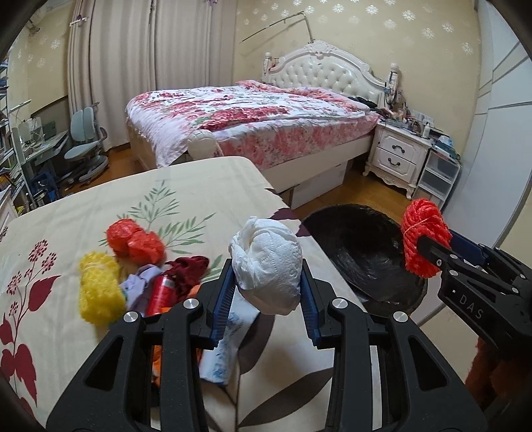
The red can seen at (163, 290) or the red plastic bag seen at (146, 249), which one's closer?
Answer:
red can
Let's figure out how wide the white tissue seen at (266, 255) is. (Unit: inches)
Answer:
1.4
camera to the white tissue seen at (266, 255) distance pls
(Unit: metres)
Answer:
0.099
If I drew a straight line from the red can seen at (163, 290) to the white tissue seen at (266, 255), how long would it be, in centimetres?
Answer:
11.7
